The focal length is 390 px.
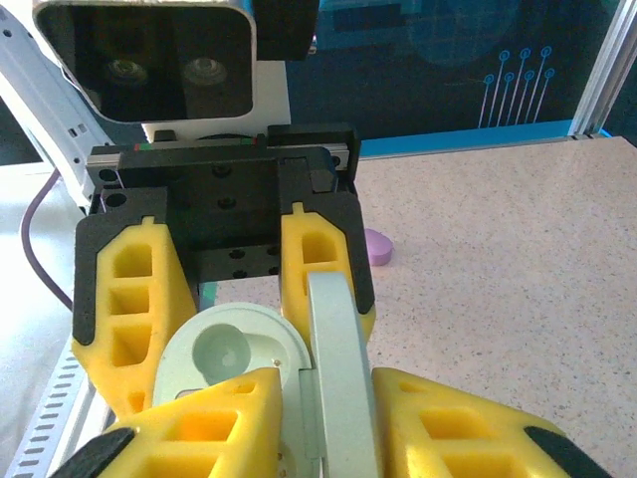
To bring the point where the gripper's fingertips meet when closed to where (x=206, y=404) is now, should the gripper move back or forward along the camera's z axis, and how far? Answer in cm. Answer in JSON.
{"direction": "back", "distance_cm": 2.2}

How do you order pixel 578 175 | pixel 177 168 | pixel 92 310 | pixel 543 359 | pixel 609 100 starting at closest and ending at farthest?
pixel 92 310 < pixel 177 168 < pixel 543 359 < pixel 578 175 < pixel 609 100

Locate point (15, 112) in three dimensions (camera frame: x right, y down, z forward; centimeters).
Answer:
(-28.7, -12.3, 36.3)

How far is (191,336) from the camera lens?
10.4 centimetres

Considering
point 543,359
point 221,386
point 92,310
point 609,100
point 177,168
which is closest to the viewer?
point 221,386

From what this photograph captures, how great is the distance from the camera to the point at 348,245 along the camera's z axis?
120mm

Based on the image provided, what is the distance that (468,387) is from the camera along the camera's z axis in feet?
1.271

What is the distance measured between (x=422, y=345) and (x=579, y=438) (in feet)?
0.521

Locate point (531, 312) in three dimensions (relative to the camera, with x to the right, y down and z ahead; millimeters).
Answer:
(244, 80, 446)

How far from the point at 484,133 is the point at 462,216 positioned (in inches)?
11.72

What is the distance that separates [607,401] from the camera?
1.207 feet

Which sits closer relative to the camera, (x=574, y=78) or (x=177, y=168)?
(x=177, y=168)

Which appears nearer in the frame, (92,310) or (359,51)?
(92,310)

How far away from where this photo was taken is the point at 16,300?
518 millimetres

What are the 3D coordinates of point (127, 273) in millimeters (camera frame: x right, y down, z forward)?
(-57, 9, 115)

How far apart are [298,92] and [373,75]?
0.450ft

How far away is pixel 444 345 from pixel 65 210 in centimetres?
63.8

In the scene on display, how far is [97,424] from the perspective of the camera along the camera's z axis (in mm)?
386

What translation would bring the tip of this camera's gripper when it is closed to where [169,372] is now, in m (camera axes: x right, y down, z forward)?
(-0.040, -0.001, 0.006)

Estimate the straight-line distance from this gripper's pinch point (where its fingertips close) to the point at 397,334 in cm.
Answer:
36.3

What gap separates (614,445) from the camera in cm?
34.1

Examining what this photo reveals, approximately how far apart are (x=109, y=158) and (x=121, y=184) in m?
0.013

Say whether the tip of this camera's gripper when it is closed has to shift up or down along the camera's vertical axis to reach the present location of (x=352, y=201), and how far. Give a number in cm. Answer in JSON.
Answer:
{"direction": "up", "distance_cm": 4.8}

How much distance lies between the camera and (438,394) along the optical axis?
7.4 cm

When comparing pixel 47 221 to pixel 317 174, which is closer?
pixel 317 174

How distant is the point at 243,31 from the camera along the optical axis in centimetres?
8.3
